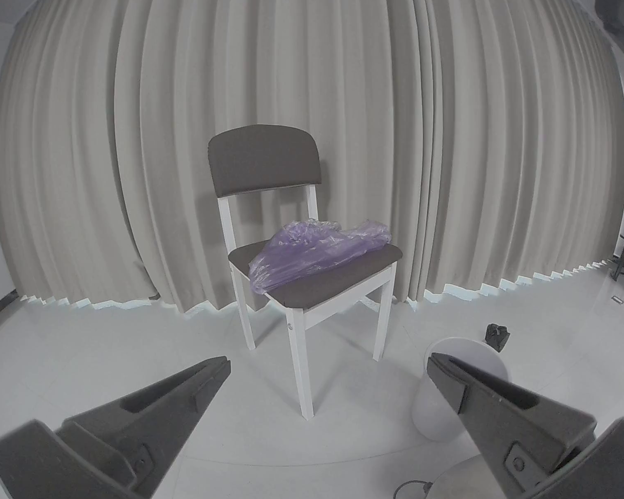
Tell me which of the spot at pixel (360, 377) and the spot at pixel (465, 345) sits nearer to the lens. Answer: The spot at pixel (465, 345) is nearer the lens.
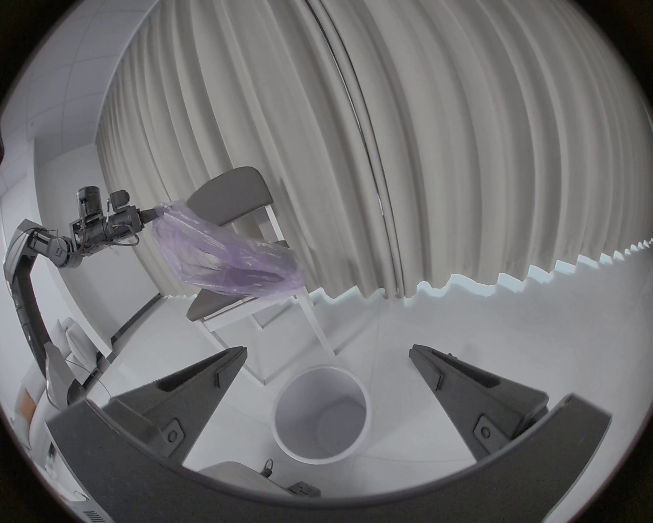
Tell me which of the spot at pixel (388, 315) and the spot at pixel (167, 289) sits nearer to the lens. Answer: The spot at pixel (388, 315) is nearer the lens.
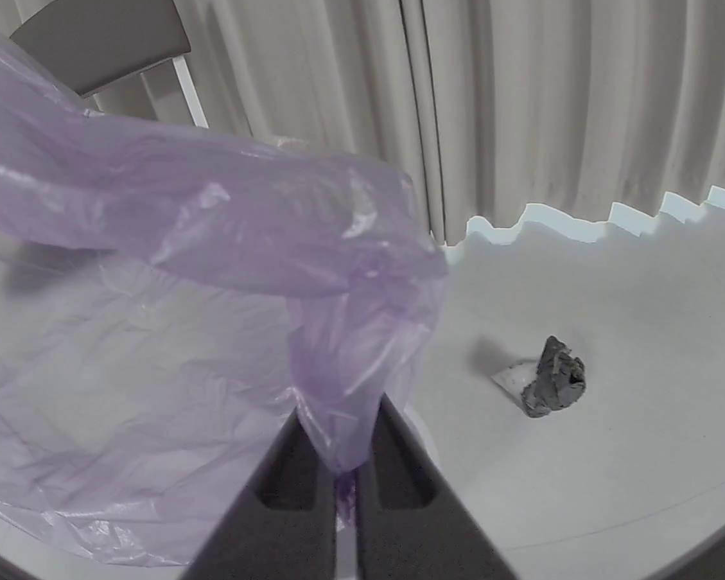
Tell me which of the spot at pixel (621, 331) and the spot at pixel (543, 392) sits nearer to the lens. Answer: The spot at pixel (543, 392) is nearer the lens.
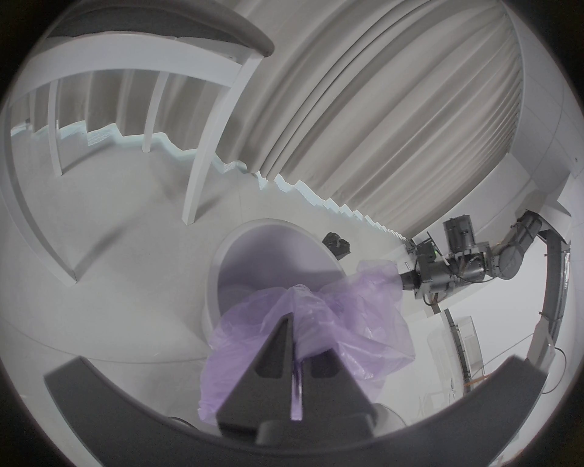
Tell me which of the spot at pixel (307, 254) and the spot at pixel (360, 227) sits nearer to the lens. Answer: The spot at pixel (307, 254) is nearer the lens.
